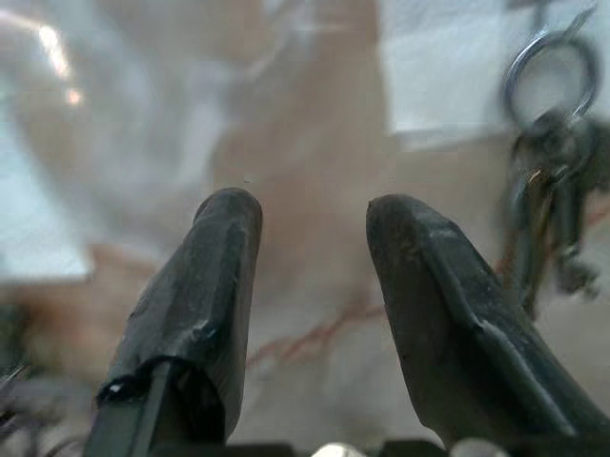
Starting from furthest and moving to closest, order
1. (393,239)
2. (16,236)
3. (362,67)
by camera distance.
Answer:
(16,236) > (362,67) > (393,239)

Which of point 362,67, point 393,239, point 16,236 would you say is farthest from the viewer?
point 16,236

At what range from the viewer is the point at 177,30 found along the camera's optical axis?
11.3 cm

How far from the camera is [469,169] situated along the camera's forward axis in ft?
0.387

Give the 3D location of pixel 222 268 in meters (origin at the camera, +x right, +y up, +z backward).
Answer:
(-0.013, -0.007, -0.063)

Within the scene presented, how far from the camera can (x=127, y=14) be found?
11.2 centimetres

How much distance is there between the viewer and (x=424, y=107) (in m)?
0.113

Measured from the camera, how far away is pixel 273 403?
0.158 meters

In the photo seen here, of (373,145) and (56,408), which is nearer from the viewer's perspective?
(373,145)

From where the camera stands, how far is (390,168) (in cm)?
11.9

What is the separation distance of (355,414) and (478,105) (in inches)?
4.91

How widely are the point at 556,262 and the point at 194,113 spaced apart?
126 mm

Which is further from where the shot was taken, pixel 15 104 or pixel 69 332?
pixel 69 332

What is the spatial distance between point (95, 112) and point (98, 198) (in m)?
0.029

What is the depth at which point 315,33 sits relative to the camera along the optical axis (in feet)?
0.360

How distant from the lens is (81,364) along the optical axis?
0.160 m

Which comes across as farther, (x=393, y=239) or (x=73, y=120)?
(x=73, y=120)

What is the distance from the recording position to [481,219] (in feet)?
0.403

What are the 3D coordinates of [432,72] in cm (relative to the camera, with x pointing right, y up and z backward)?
(3.8, 4.4, -11.0)

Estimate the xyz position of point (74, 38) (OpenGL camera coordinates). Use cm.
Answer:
(-6.9, 5.6, -11.6)

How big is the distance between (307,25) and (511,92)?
0.062 meters

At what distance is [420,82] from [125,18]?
0.291ft

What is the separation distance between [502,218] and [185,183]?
0.342 ft
